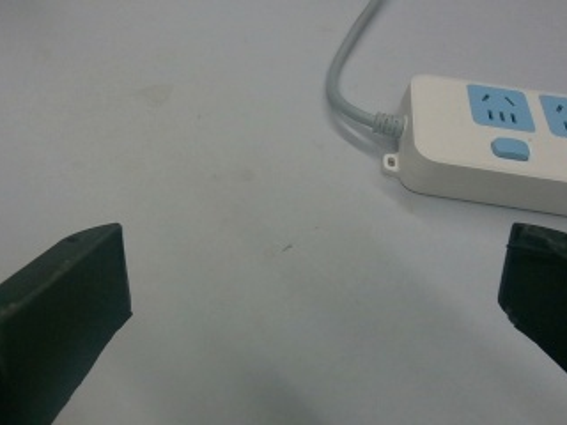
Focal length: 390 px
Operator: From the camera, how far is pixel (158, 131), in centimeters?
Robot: 23.2 centimeters
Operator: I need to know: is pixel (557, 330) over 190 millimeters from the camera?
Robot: No
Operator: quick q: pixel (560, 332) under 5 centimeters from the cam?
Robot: No
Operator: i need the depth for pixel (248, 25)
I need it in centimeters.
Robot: 29.9 centimeters
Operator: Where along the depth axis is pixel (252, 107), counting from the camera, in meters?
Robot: 0.249 meters
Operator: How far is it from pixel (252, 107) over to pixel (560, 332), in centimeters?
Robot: 20.9 centimeters
